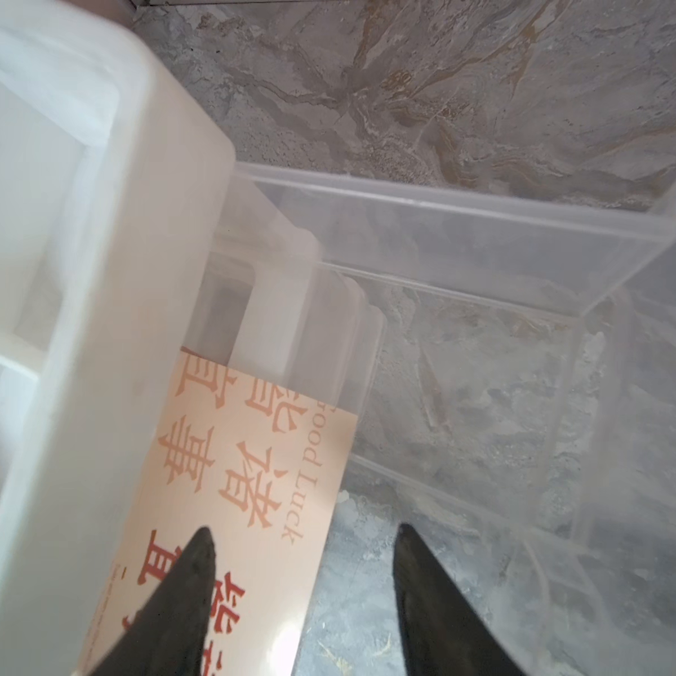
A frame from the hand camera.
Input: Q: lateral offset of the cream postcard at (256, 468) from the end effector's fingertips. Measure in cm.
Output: I'd say 2.1cm left.
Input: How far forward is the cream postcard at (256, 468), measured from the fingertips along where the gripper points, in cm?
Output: Something like 4.4cm.
